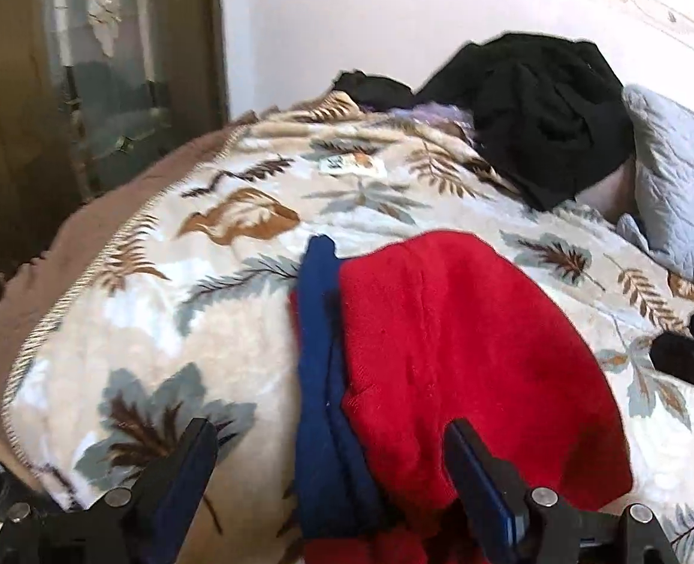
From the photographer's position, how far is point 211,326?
0.280 meters

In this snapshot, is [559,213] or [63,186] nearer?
[559,213]

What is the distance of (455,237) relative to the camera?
0.974 ft

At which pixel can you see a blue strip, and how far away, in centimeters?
(323, 394), 19.7 centimeters

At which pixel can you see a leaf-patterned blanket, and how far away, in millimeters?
[186,334], 271 millimeters

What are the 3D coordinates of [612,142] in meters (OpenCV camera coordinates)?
(0.504, -0.282, 0.529)

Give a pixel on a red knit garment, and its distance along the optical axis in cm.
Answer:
[467,358], 22.4 cm

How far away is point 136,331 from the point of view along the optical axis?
26.8 cm

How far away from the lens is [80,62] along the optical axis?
0.567 meters

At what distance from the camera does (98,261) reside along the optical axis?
0.336m

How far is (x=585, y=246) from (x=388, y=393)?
458mm

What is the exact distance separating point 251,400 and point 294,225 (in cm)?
22.9

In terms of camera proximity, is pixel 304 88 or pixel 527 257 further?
pixel 304 88

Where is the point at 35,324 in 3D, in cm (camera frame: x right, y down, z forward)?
(-30.3, 3.1, 26.1)

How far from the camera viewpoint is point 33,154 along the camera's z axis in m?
0.545

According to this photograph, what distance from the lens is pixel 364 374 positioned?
184 mm

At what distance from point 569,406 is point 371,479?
14.3 centimetres

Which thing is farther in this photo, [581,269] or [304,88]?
[304,88]

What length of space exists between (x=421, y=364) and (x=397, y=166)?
423 mm

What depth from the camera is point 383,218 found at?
42.3 cm
